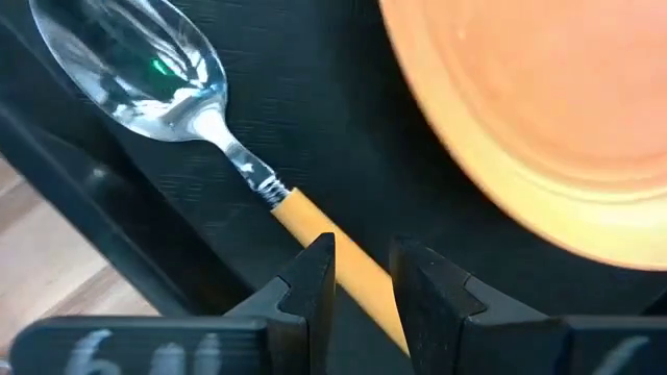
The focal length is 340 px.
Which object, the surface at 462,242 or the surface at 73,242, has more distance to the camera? surface at 462,242
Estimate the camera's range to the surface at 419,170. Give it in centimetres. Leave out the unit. 14.4
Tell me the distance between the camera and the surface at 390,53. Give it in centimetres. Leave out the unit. 13.5
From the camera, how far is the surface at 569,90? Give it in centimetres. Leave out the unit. 14.2
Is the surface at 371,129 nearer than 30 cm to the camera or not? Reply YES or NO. YES
